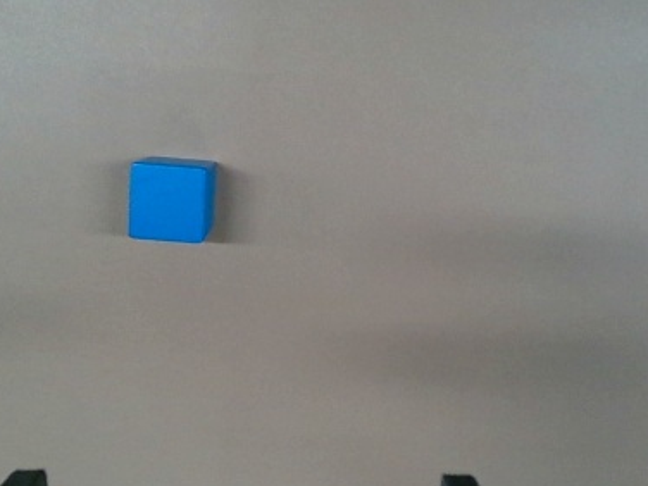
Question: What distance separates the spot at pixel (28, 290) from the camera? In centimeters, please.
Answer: Maybe 48.0cm.

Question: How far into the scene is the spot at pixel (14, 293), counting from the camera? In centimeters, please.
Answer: Close to 48.0cm.

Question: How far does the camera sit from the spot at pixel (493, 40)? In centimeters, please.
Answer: It's roughly 45.3cm from the lens.

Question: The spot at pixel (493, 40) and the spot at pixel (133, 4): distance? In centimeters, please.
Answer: The distance is about 24.3cm.

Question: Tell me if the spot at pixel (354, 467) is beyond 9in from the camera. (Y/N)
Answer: Y

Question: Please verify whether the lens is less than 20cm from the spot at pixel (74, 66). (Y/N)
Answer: N

